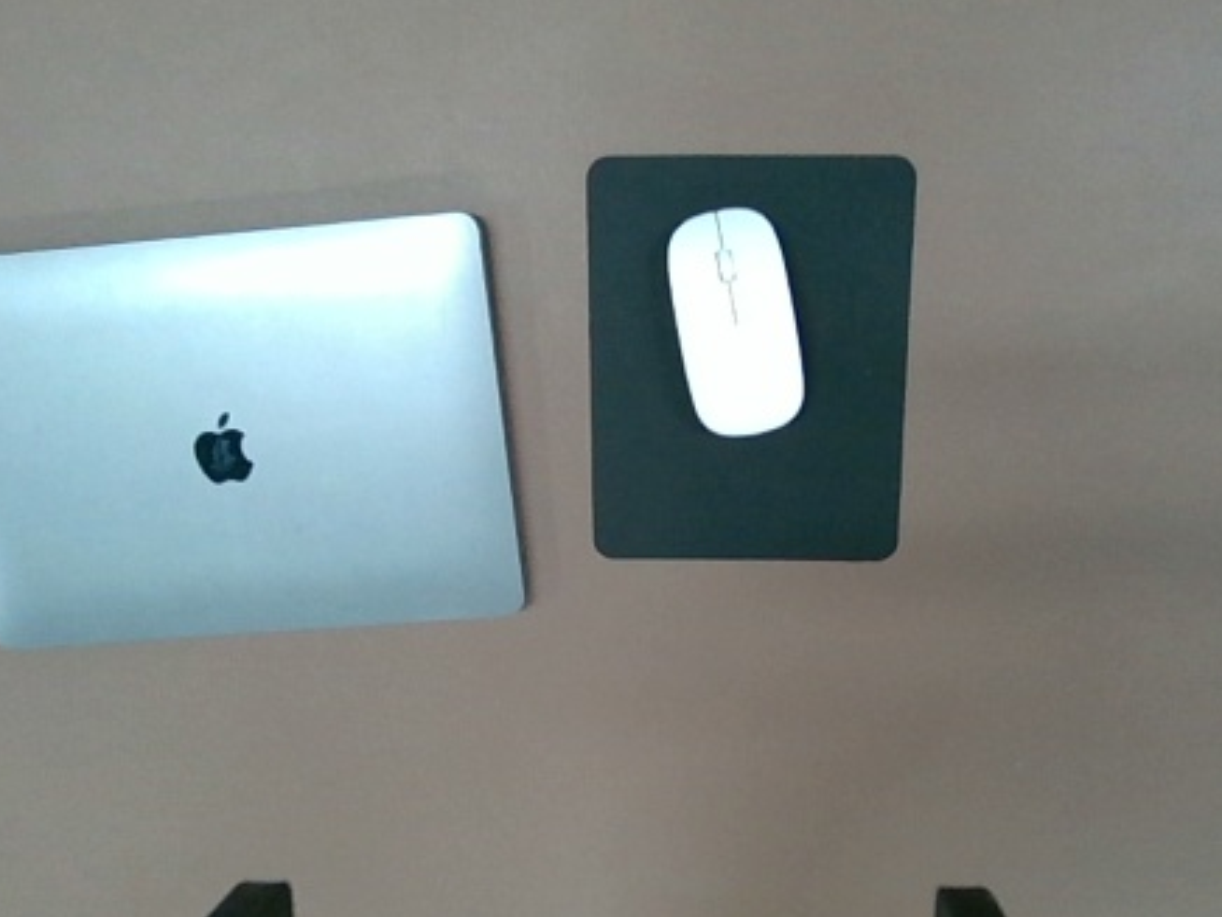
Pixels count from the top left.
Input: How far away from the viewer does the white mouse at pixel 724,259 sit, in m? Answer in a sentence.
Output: The white mouse at pixel 724,259 is at a depth of 0.526 m.
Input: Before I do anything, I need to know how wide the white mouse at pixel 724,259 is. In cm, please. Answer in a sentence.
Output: Edge to edge, the white mouse at pixel 724,259 spans 5.6 cm.
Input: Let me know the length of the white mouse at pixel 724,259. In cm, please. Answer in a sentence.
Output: The overall length of the white mouse at pixel 724,259 works out to 10.9 cm.
